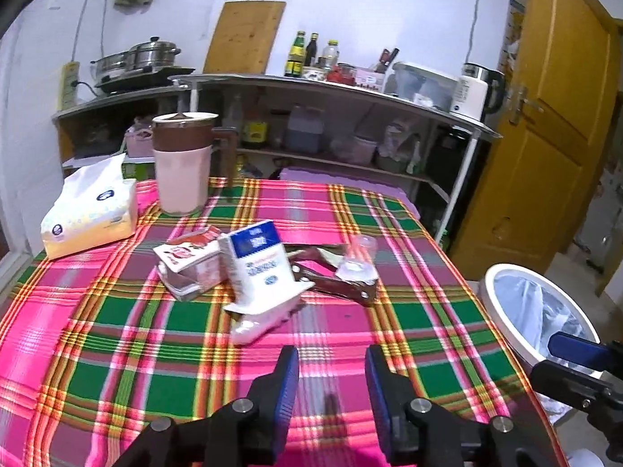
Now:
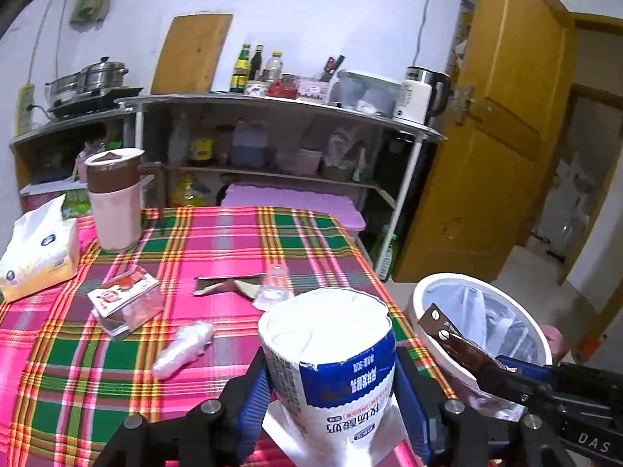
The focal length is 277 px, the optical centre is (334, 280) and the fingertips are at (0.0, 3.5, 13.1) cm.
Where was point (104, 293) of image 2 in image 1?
[174, 249]
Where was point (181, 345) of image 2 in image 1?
[267, 308]
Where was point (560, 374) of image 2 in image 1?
[622, 357]
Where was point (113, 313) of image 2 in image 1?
[185, 269]
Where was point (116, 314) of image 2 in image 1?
[189, 270]
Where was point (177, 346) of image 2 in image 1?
[261, 309]
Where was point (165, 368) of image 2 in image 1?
[248, 331]
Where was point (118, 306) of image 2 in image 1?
[191, 262]
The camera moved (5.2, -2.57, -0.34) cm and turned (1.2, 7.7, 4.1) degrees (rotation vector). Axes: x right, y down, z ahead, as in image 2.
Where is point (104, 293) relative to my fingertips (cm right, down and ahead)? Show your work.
Same point in image 1: (174, 249)
Lens distortion: too large to triangulate
Depth by eye: about 20.5 cm
Right of the camera: about -22.9 cm
Down from the camera: about 1.3 cm
Offset = (right, down, depth) - fingertips = (-22.9, 1.3, 20.5) - (0.0, 3.5, 13.1) = (-22.9, -2.2, 7.4) cm
Between the fingers? no
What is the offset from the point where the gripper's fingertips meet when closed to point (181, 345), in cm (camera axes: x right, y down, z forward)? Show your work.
Same point in image 1: (267, 308)
Lens distortion: too large to triangulate
Depth by eye: about 20.1 cm
Right of the camera: about -12.7 cm
Down from the camera: about 5.4 cm
Offset = (right, down, depth) - fingertips = (-12.7, 5.4, 20.1) - (0.0, 3.5, 13.1) = (-12.7, 1.9, 7.0) cm
Between the fingers? no
